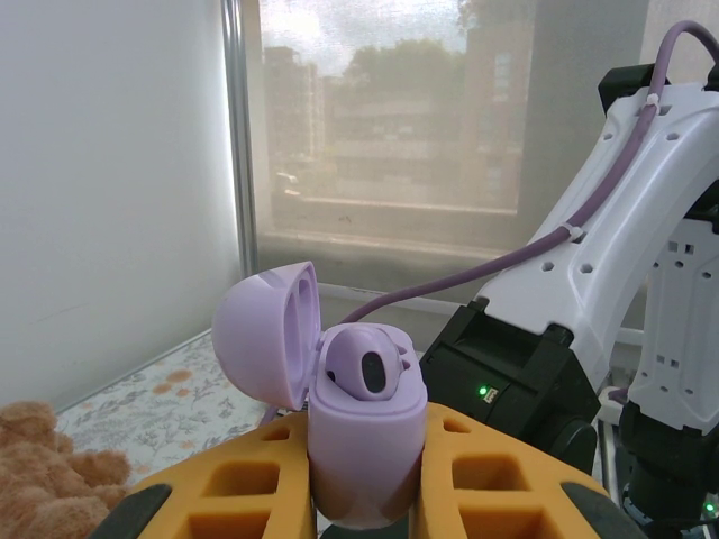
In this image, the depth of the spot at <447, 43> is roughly 77.0 centimeters.
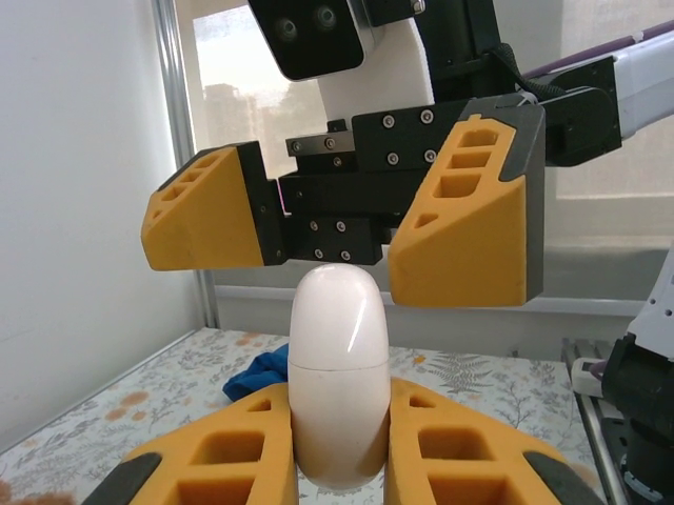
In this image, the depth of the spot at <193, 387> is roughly 66.6 centimeters.
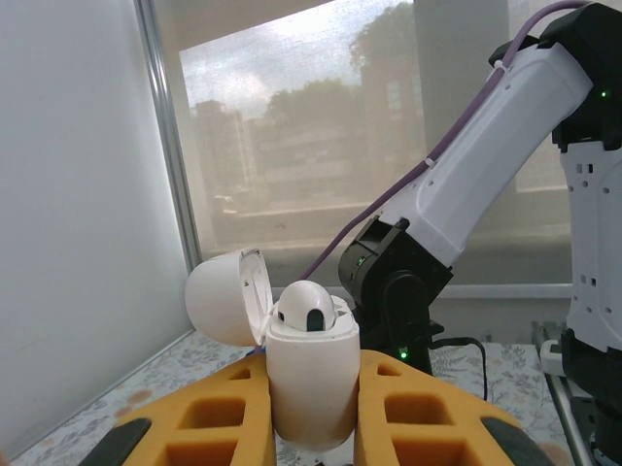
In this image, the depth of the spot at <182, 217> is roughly 92.0 centimeters.
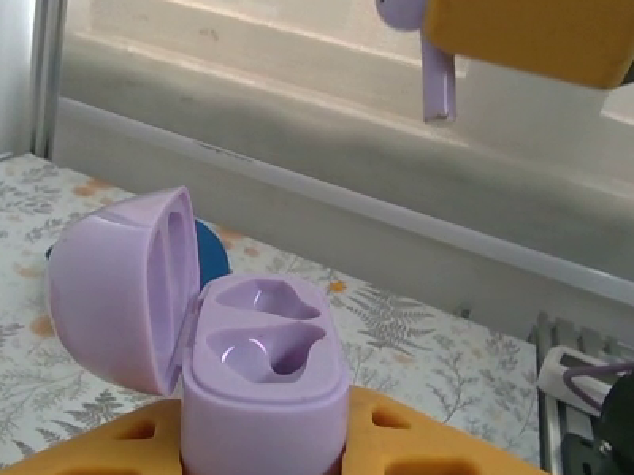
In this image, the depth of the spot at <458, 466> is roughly 7.4 centimeters.
